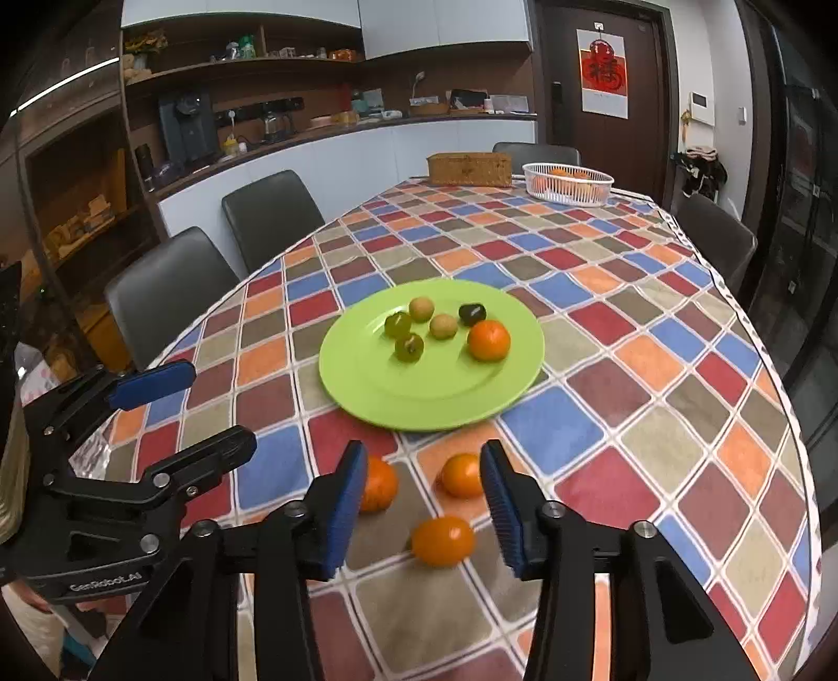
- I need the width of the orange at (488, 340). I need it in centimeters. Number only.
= 3.9
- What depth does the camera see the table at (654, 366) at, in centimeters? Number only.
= 27.5
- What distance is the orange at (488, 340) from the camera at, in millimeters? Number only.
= 284
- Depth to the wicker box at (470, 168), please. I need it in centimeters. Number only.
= 83.8
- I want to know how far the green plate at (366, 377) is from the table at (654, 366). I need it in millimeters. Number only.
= 295
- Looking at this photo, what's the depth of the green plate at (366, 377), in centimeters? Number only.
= 30.0
